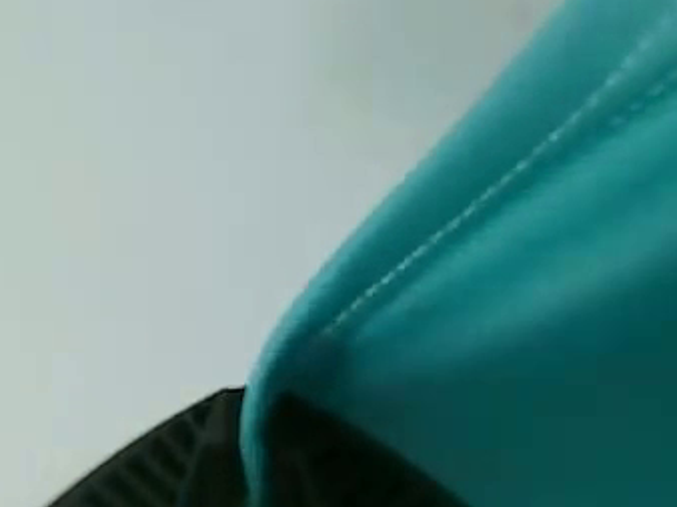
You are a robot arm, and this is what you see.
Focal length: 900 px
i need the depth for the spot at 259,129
Depth: 0.274m.
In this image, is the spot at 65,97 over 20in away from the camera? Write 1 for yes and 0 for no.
0
